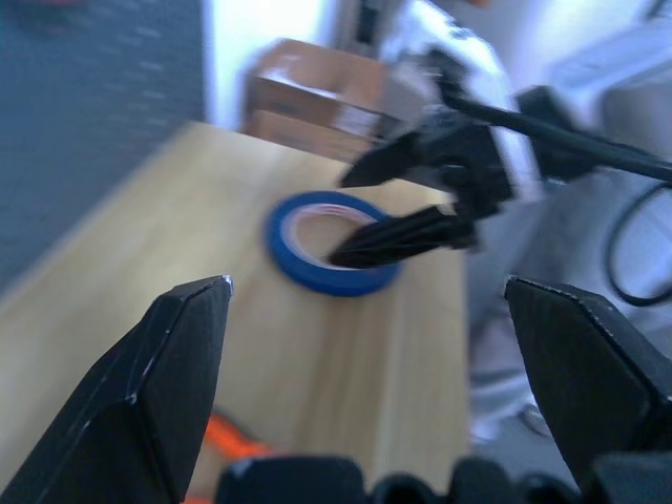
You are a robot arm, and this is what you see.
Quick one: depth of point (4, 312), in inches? Somewhere near 9.4 inches.
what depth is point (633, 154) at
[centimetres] Estimated at 16.7 centimetres.
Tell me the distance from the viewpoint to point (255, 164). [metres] Somewhere near 0.387 metres.
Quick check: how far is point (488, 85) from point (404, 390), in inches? roughly 6.9 inches
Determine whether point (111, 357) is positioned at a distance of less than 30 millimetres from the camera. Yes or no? no
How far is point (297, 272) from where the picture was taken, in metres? The camera is 0.288 metres from point (297, 272).
